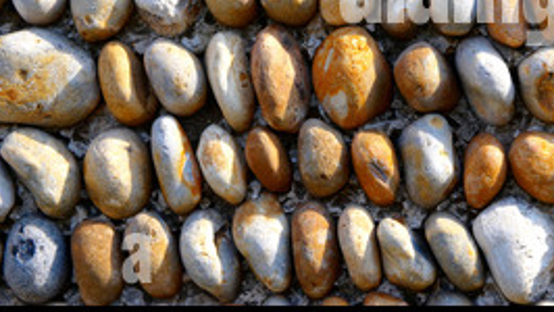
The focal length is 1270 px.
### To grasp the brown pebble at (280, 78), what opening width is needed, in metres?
0.05 metres

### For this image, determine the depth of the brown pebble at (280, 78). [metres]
1.10 metres

